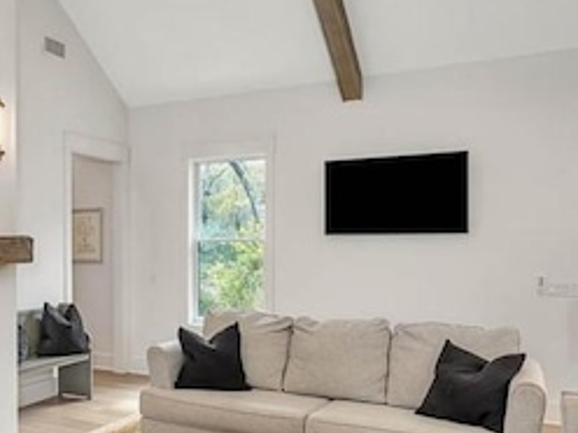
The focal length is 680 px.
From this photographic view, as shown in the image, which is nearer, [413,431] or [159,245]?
[413,431]

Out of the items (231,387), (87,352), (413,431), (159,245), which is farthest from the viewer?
(159,245)

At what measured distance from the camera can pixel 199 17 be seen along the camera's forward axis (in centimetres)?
583

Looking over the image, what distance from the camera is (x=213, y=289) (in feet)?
21.7

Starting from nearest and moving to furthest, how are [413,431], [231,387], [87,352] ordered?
[413,431]
[231,387]
[87,352]

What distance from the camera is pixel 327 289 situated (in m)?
6.14

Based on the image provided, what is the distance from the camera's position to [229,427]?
3.63 m

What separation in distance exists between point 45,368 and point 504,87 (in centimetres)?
419

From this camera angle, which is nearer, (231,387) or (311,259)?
(231,387)

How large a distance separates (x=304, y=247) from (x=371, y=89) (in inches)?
58.2

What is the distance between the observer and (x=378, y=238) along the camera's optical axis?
6.02m

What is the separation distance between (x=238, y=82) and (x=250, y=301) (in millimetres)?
2068

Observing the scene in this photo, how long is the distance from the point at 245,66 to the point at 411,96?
1.45 meters

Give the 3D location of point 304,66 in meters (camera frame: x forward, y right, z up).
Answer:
(6.12, 0.08, 1.30)

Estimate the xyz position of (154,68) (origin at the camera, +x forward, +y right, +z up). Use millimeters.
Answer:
(6385, -1303, 1399)

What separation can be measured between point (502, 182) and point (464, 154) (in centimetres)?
35

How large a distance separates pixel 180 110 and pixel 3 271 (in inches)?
123

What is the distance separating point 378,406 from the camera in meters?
3.77

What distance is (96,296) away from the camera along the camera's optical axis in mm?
6817

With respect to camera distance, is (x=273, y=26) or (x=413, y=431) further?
(x=273, y=26)

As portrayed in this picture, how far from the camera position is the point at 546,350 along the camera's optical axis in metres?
5.52

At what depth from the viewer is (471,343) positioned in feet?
12.5

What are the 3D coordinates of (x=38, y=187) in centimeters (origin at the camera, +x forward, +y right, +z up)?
(542, -212, 25)
